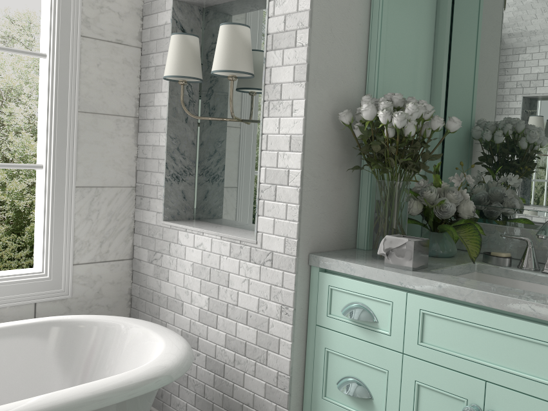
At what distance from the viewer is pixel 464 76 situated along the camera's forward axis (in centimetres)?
252

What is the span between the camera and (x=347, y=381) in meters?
2.11

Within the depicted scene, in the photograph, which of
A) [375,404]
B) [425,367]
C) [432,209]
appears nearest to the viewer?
[425,367]

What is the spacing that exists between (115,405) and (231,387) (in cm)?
68

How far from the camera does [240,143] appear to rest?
2708 millimetres

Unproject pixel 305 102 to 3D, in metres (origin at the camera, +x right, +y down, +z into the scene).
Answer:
(0.12, -0.39, 2.15)

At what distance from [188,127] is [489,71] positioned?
4.79ft

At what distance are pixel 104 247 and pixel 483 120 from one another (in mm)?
1948

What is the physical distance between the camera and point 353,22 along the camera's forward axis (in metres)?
2.30

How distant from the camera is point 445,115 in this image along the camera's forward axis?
259 centimetres

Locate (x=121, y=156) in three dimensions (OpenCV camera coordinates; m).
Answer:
(-0.79, -0.25, 2.98)

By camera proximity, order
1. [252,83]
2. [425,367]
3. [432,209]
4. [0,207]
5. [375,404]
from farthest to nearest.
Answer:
[0,207], [252,83], [432,209], [375,404], [425,367]

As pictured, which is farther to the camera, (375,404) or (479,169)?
(479,169)

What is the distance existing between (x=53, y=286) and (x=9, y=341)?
0.44 m

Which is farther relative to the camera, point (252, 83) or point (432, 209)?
point (252, 83)

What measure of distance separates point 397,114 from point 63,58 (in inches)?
64.9

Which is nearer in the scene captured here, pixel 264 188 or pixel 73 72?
pixel 264 188

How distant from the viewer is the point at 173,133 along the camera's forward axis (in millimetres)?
2852

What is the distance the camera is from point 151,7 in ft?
9.60

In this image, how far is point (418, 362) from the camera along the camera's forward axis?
1.90 meters

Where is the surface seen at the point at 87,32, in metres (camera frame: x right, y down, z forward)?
(-0.91, -0.84, 2.79)

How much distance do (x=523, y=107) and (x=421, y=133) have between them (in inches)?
20.5

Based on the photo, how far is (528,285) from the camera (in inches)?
82.7
